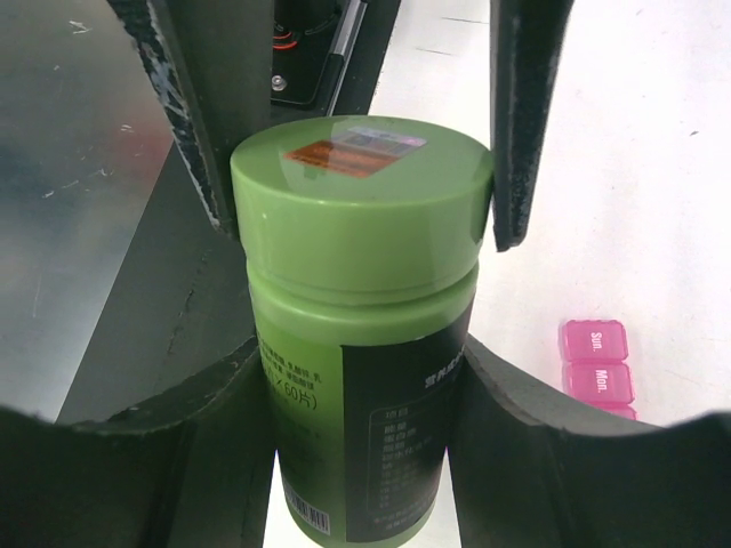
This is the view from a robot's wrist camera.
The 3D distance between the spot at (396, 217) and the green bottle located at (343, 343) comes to 2.7 centimeters.
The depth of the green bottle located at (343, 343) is 8.3 centimeters.
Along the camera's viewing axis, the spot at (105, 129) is 40.8 centimeters out.
